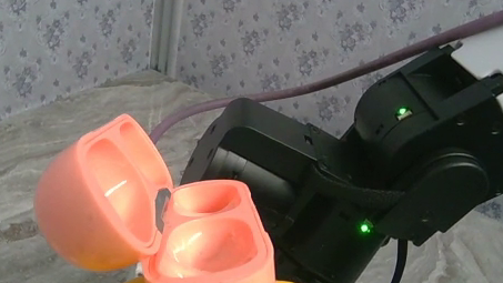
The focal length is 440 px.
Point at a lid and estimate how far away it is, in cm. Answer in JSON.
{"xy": [97, 193], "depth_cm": 6.5}
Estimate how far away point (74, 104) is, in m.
0.69
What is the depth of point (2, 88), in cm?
65.0
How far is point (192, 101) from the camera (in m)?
0.77
